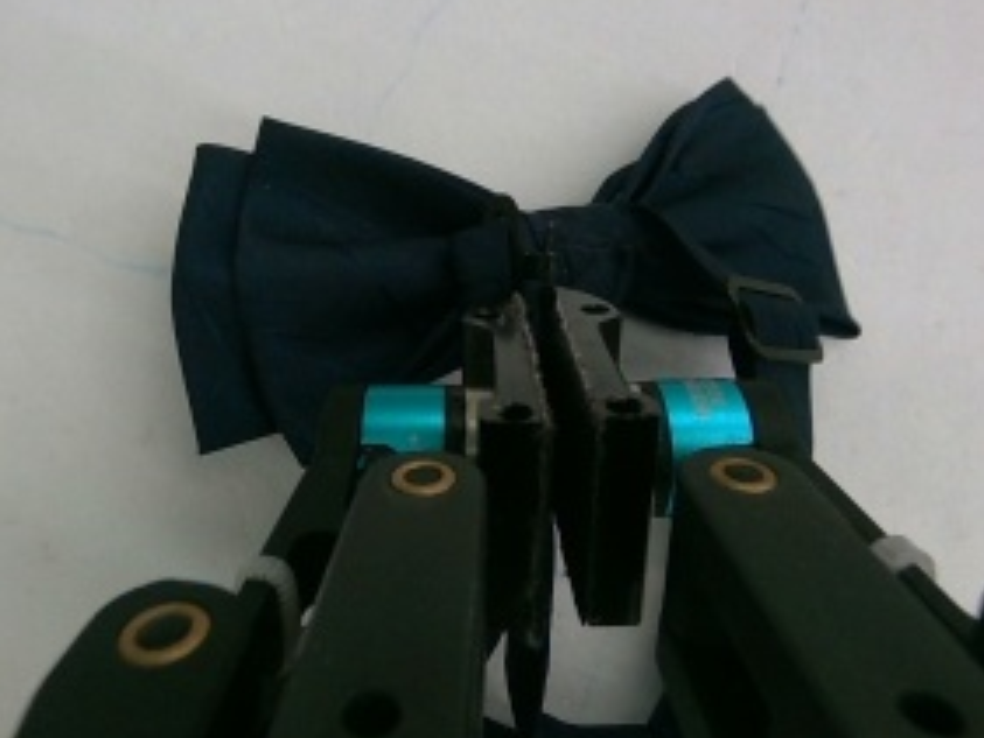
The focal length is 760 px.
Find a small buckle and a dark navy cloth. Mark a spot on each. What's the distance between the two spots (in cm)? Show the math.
Small buckle: at (747, 285), depth: about 10.7 cm
Dark navy cloth: at (344, 246), depth: about 11.3 cm
Gap in the image plane: about 5.8 cm
Depth gap = 11.3 - 10.7 = 0.6 cm
Distance = sqrt(gap in the image plane^2 + depth gap^2) = sqrt(5.8^2 + 0.6^2) = 5.8 cm
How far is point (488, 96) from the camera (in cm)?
15.1
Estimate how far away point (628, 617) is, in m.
0.08
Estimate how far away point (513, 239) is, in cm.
10.9
